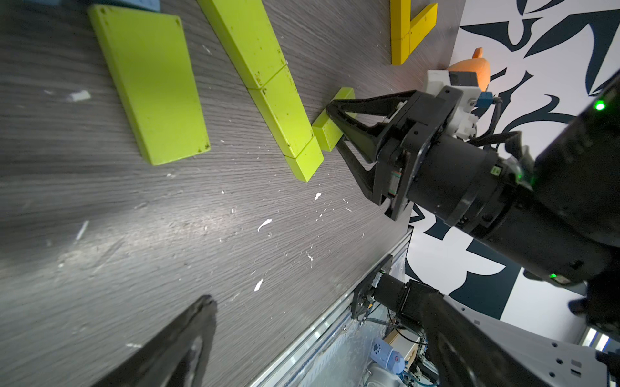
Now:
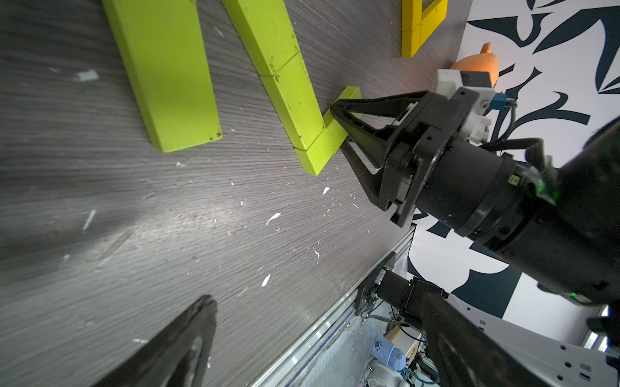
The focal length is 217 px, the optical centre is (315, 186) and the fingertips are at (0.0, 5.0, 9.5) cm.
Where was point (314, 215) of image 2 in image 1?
[306, 220]
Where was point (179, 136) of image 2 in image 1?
[168, 149]
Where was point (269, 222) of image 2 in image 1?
[260, 228]
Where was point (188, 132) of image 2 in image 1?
[177, 145]
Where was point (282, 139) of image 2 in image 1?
[272, 148]
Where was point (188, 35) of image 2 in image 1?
[176, 55]
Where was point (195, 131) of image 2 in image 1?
[184, 144]
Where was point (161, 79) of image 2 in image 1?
[151, 94]
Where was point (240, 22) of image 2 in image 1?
[227, 40]
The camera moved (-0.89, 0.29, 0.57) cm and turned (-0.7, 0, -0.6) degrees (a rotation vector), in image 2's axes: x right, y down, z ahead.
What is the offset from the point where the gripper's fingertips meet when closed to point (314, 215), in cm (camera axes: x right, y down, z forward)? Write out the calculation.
In image 1: (306, 220)
Lens distortion: small
Without the rotation = (306, 220) rotated by (0.7, 0, 0.6) degrees = (306, 217)
Parallax in x = 306 − 314 = -8 px, too small to triangulate
Depth by eye ≈ 23.6 cm
Right of the camera ≈ -0.1 cm
Down from the camera ≈ 3.0 cm
From the fingertips = (right, down, depth) − fingertips = (-0.1, 3.0, 23.6) − (0.0, 5.0, 9.5) = (-0.1, -2.0, 14.1) cm
Between the fingers? no
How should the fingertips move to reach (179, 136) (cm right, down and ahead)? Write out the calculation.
In image 1: (168, 149)
Lens distortion: small
Without the rotation = (168, 149) rotated by (0.7, 0, 0.6) degrees = (168, 145)
Parallax in x = 168 − 179 = -11 px
Pixels from centre = 168 − 315 = -147 px
Depth = (focal length × move right − pixels from centre × move ahead) ÷ parallax = (217 × (-0.89) − (-147) × 0.57) ÷ (-11) = (-193.13 − (-83.79)) ÷ (-11) = -109.34 ÷ (-11) = 9.9 cm
Right of the camera ≈ -6.2 cm
Down from the camera ≈ -2.1 cm
From the fingertips = (right, down, depth) − fingertips = (-6.2, -2.1, 9.9) − (0.0, 5.0, 9.5) = (-6.2, -7.1, 0.4) cm
Between the fingers? no
